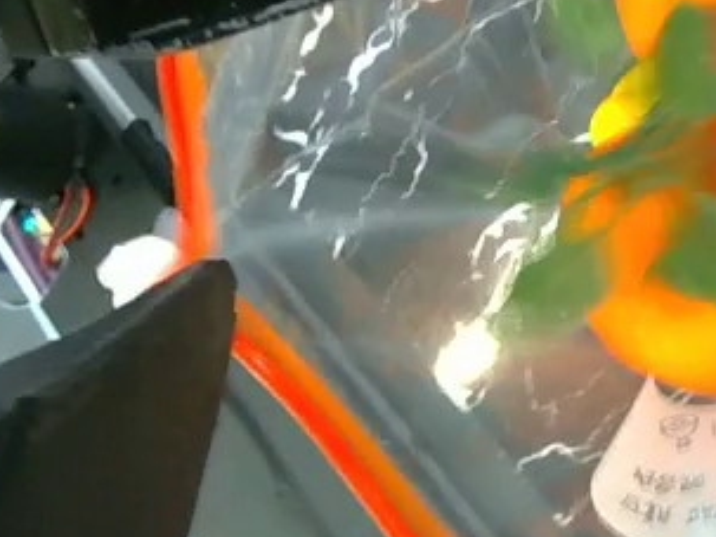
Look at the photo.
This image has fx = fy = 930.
Q: In terms of distance to the camera, which is greater: the spot at pixel (511, 126) or the spot at pixel (121, 502)?
(1) the spot at pixel (511, 126)
(2) the spot at pixel (121, 502)
A: 1
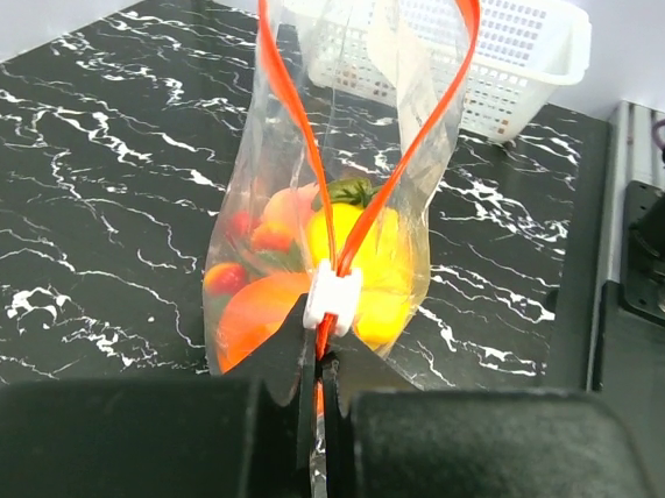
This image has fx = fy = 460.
Q: In terms of distance to the camera, which is greater: the spot at pixel (73, 441) or the spot at pixel (622, 222)?
(1) the spot at pixel (622, 222)
(2) the spot at pixel (73, 441)
A: 1
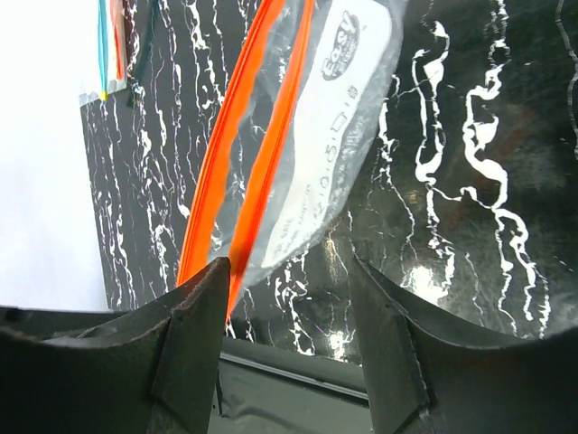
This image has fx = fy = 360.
Q: In terms of distance to the camera, which is greater: the spot at pixel (295, 277) or the spot at pixel (376, 399)?
(1) the spot at pixel (295, 277)
(2) the spot at pixel (376, 399)
A: 1
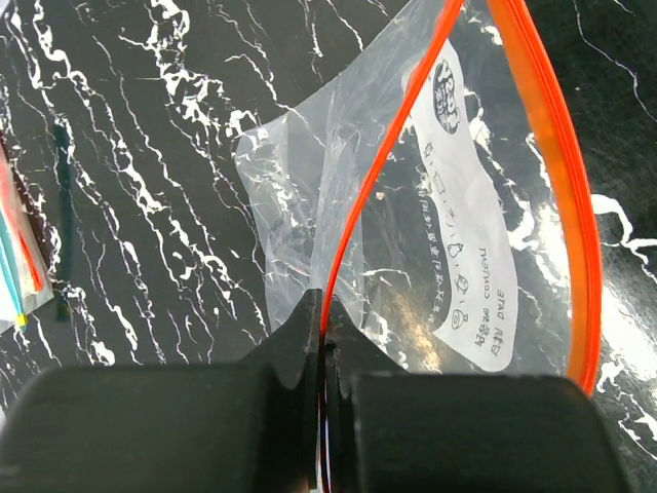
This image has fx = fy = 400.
Q: In terms of distance to the camera, which is greater: the spot at pixel (78, 45) or the spot at pixel (491, 201)?
(1) the spot at pixel (491, 201)
(2) the spot at pixel (78, 45)
A: 2
